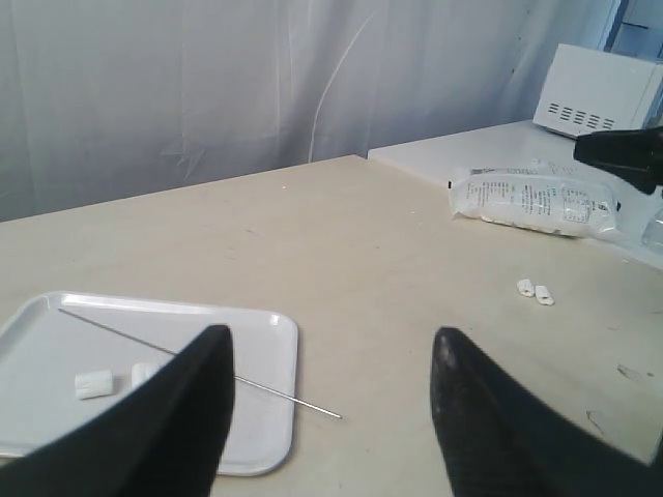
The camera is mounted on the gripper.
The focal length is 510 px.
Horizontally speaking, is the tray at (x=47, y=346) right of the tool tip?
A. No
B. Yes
A. No
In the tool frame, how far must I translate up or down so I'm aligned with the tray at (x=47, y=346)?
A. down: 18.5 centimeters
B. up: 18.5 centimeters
A. down: 18.5 centimeters
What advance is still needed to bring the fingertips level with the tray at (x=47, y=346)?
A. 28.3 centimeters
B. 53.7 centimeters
A. 28.3 centimeters
